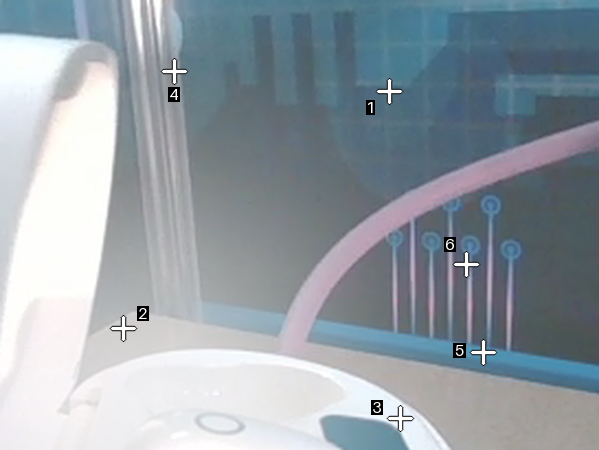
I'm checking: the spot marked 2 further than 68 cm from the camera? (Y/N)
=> Y.
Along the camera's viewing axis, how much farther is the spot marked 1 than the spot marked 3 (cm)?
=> 68.4 cm.
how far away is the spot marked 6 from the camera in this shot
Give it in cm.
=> 78.3 cm.
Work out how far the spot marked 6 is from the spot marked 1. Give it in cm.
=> 17.1 cm.
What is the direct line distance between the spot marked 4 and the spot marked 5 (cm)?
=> 40.9 cm.
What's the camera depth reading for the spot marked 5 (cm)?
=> 79.3 cm.
